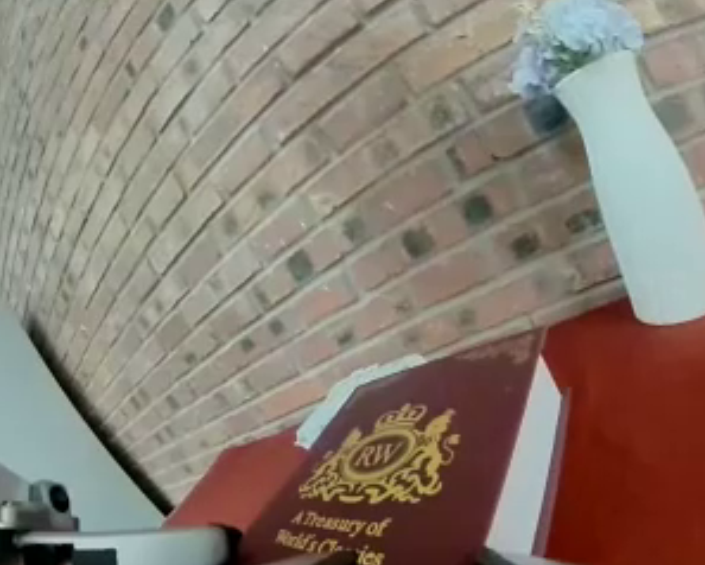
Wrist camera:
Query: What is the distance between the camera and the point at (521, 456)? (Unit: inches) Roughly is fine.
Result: 4 in
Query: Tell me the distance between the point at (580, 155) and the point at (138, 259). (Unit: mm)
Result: 751 mm
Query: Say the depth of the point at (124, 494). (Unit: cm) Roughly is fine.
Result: 91 cm
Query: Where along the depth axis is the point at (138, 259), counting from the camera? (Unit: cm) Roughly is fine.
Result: 69 cm
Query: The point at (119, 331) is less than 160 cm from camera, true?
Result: Yes
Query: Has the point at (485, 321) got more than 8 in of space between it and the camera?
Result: Yes
